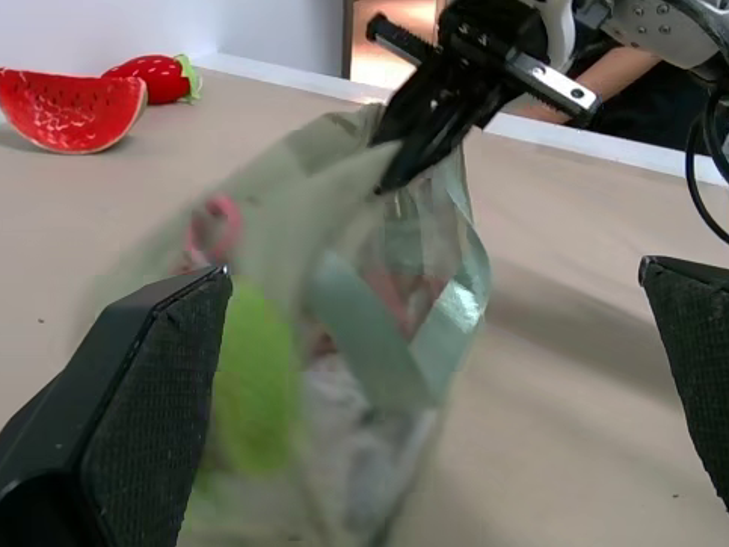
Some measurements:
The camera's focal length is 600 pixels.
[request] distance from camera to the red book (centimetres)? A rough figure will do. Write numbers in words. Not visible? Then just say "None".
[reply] None
